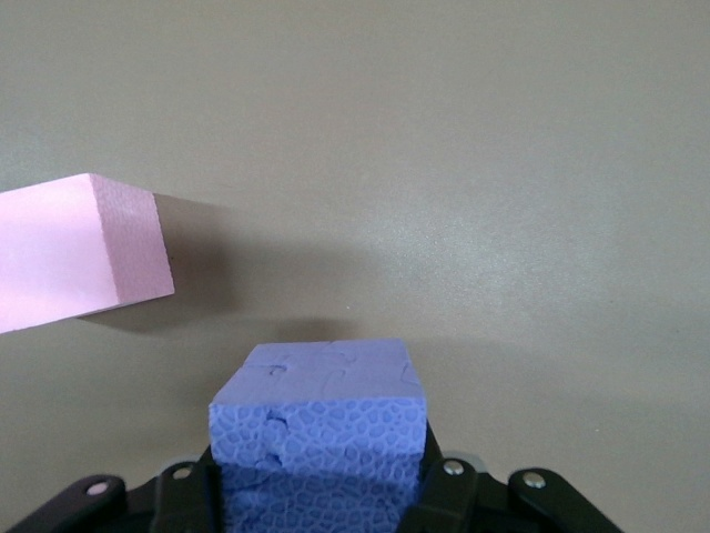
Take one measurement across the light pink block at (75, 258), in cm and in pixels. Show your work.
Physical span ≈ 5.9 cm
Endpoints: (58, 180), (88, 313)
Apparent span = √((88 - 58)² + (313 - 180)²) = 136 px
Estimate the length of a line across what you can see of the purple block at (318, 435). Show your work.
Physical span ≈ 5.9 cm
Endpoints: (211, 435), (425, 435)
Apparent span = 425 - 211 = 214 px
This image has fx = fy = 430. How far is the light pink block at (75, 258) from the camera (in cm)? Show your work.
Distance from the camera = focal length × physical span / apparent span = 430 × 5.9 / 136 = 18.7 cm
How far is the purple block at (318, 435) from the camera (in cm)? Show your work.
Distance from the camera = focal length × physical span / apparent span = 430 × 5.9 / 214 = 11.9 cm
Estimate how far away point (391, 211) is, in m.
0.241
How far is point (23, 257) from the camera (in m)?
0.182
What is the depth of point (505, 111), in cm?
24.0
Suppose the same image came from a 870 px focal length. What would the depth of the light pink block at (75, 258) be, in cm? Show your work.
Distance from the camera = focal length × physical span / apparent span = 870 × 5.9 / 136 = 37.7 cm
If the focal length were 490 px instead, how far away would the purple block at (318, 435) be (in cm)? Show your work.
Distance from the camera = focal length × physical span / apparent span = 490 × 5.9 / 214 = 13.5 cm
